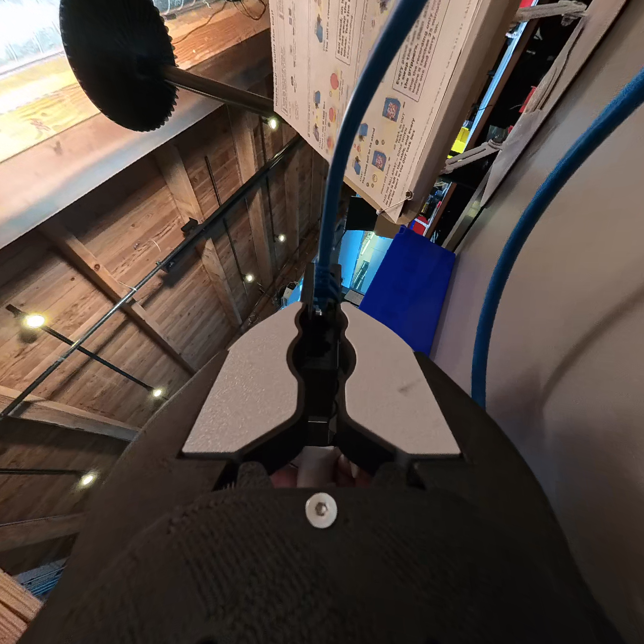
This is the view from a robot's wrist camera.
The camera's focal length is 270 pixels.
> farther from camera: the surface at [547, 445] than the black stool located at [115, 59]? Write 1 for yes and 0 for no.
0
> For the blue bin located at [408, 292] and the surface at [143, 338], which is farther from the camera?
surface at [143, 338]
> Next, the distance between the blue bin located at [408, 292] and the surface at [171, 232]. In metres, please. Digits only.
3.75
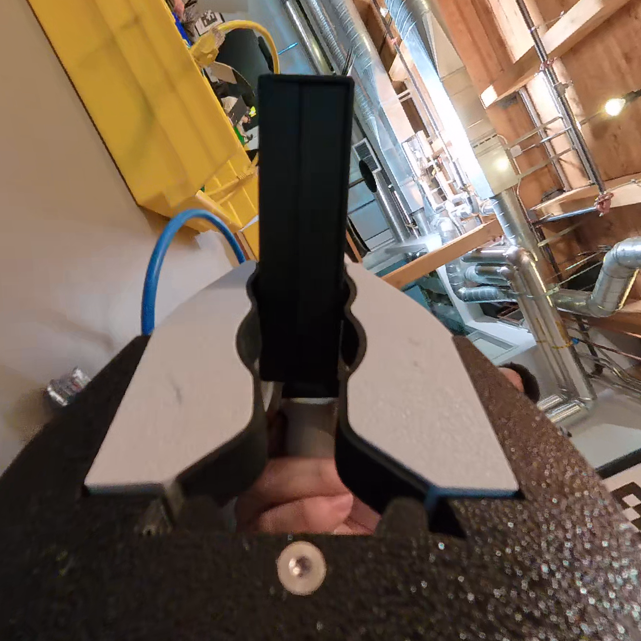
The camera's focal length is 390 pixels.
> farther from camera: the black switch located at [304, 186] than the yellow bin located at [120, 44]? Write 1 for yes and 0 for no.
0
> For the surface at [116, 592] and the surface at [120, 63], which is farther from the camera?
surface at [120, 63]
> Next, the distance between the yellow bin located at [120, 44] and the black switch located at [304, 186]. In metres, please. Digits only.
0.33
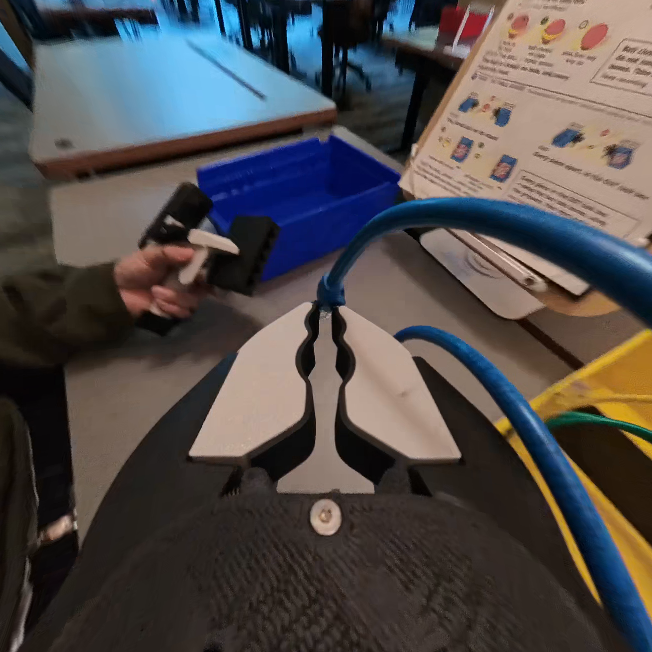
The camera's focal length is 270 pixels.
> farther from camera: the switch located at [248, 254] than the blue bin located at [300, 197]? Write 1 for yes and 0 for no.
0
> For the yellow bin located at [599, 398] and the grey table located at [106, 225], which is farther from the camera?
grey table
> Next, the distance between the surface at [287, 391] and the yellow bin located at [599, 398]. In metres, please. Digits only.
0.30
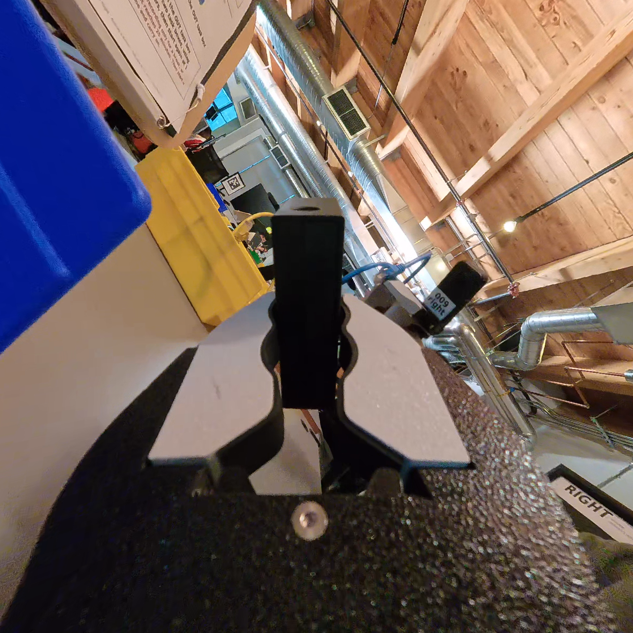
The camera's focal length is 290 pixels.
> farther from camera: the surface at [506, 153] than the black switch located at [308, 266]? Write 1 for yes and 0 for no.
1
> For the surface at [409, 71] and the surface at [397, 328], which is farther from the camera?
surface at [409, 71]
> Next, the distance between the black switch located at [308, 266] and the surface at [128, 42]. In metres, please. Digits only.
0.32
